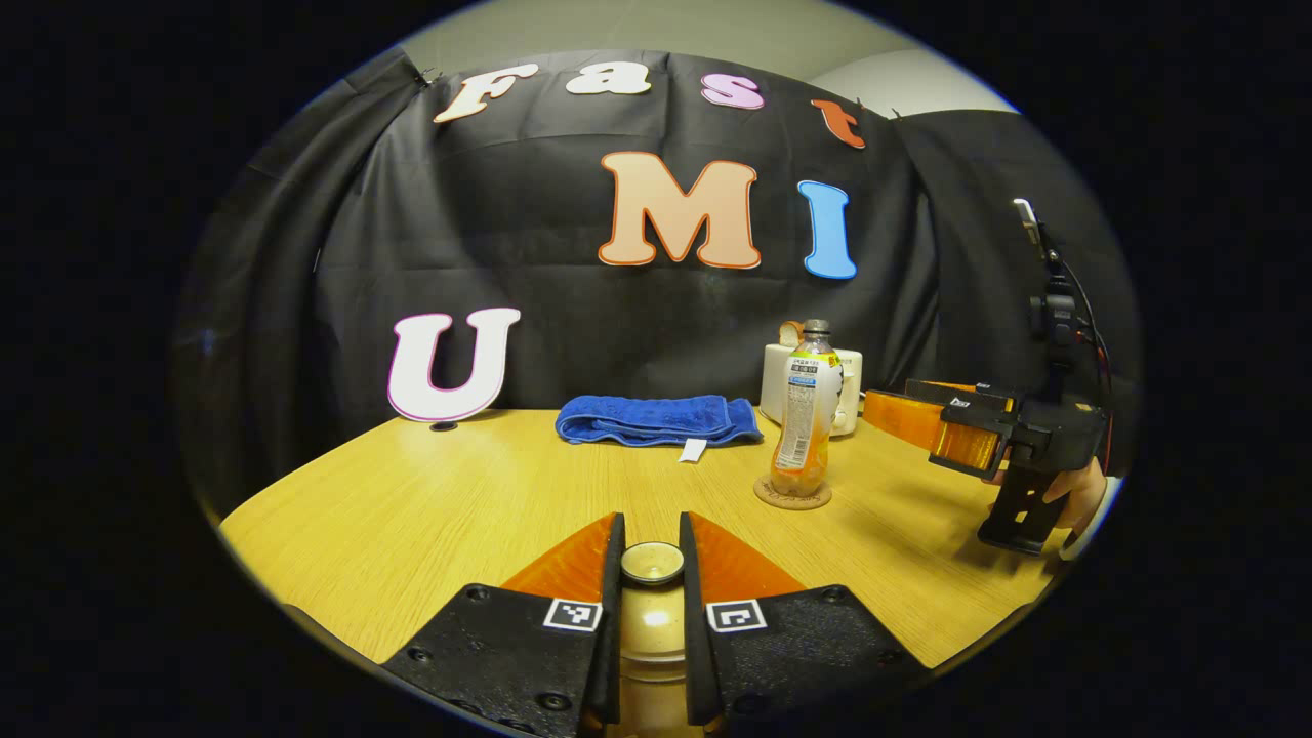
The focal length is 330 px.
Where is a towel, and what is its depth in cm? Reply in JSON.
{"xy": [656, 419], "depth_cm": 51.7}
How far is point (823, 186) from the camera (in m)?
0.624
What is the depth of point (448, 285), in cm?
60.4
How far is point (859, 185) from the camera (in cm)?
61.5
